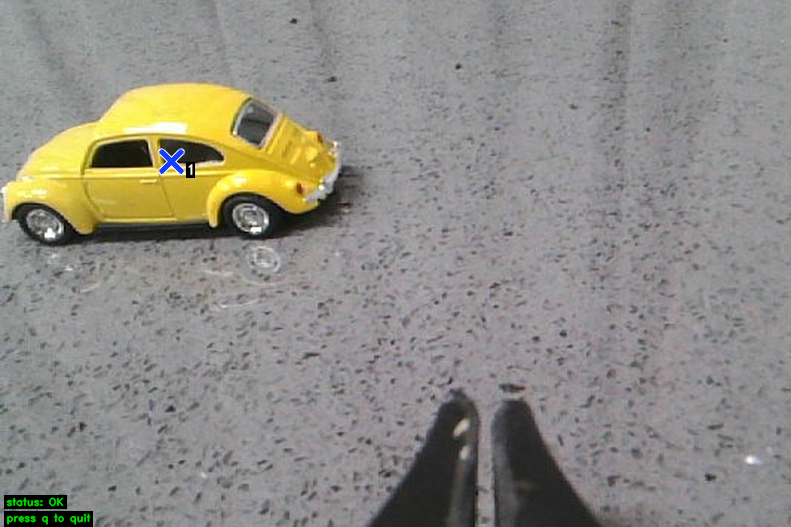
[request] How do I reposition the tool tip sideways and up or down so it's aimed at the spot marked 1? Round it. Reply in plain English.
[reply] Approximately 10 cm left and 2 cm up.
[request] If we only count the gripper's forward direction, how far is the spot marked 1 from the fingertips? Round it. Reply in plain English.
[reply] I'd say 13 cm.
